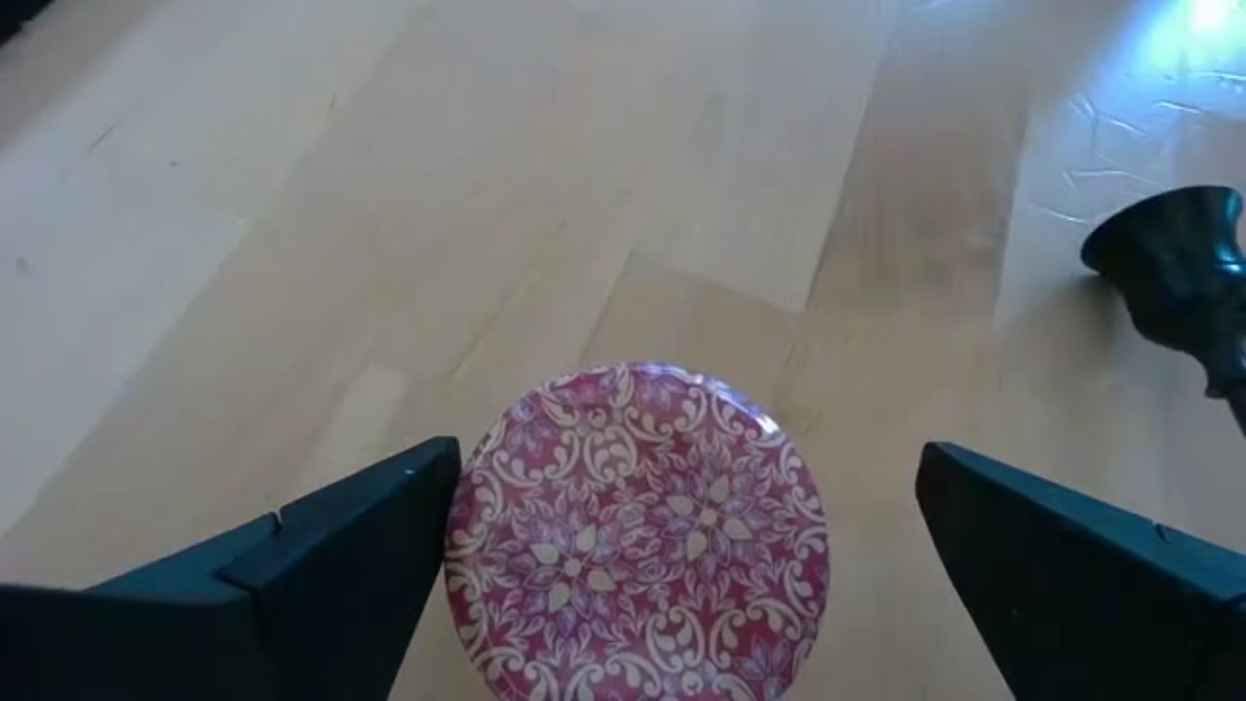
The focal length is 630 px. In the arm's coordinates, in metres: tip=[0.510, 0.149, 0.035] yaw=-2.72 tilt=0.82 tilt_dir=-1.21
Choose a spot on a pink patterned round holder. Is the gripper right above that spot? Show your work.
Pink patterned round holder: at (637, 557)
Spot straight below the gripper: (687, 466)
Offset right in the picture ≈ -0.008 m
Offset up in the picture ≈ -0.015 m
Picture right, in the arm's axes = (cos(yaw), sin(yaw)) = (cos(-2.72), sin(-2.72)) = (-0.912, -0.409)
Picture up, in the arm's axes = (-sin(yaw), cos(yaw)) = (0.409, -0.912)
Move = offset right × picture right + offset up × picture up = -0.008 × (-0.912, -0.409) + (-0.015) × (0.409, -0.912) = (0.001, 0.017) m
Goal = tip + move = (0.510, 0.149) + (0.001, 0.017) = (0.511, 0.166) m
Distance to move = √(0.001² + 0.017²) = 0.017 m
Lined up (within 0.02 m)? 0.017 < 0.02, so yes
